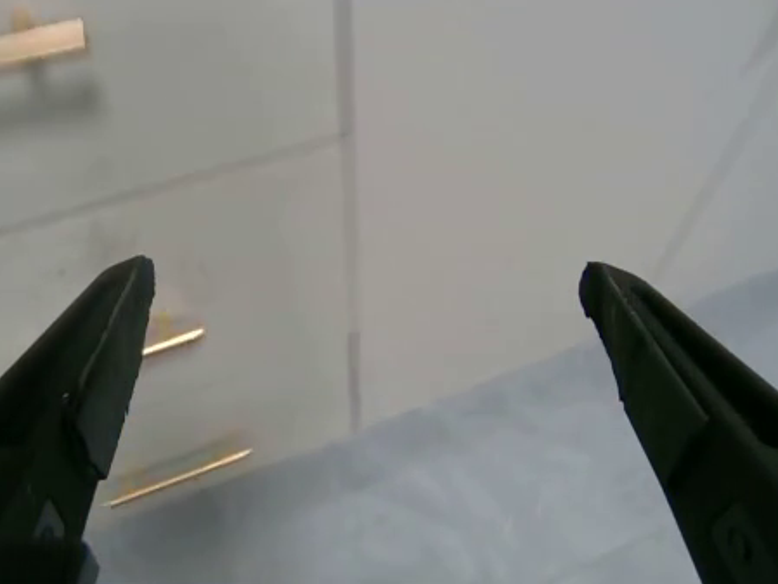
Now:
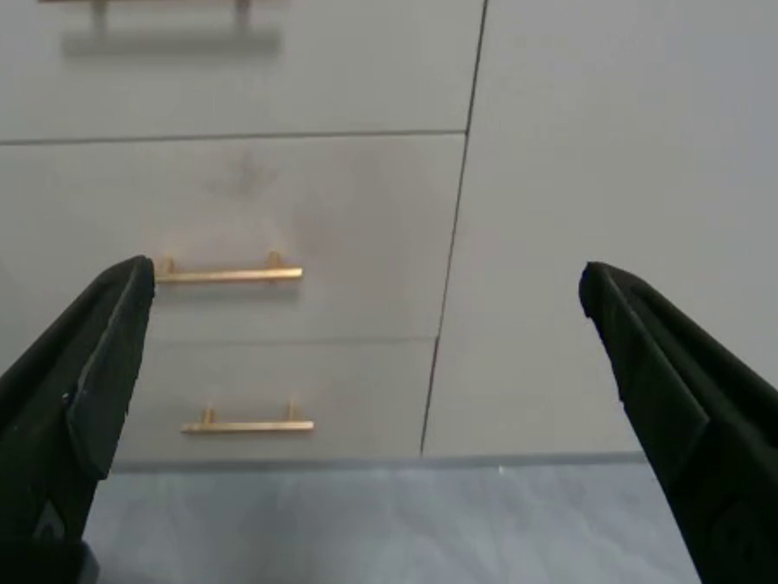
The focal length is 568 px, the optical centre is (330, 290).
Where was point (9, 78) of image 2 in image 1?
out of view
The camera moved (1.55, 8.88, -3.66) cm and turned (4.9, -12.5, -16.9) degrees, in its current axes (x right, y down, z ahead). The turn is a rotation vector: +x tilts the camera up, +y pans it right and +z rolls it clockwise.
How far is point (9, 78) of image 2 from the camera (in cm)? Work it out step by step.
In image 1: out of view, so can't triangulate
Estimated depth ~ 43.7 cm
